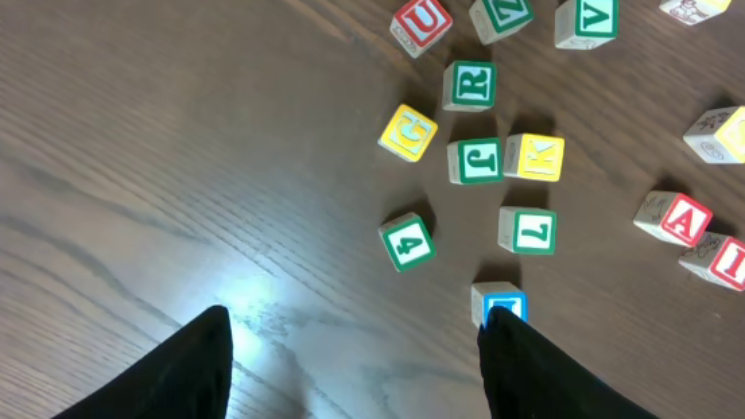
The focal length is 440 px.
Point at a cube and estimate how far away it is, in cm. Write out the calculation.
Pixel: (722, 259)
Endpoints: (708, 280), (733, 239)
Size in the image = √((733 - 708)² + (280 - 239)²) = 48 px
Real size ≈ 3.4 cm
Depth = focal length · real size / size in the image = 440 · 3.4 / 48 = 31.2 cm
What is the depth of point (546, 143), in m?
0.30
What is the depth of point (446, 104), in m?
0.31
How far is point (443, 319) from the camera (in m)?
0.33
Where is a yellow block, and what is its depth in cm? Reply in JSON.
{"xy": [744, 134], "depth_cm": 30.3}
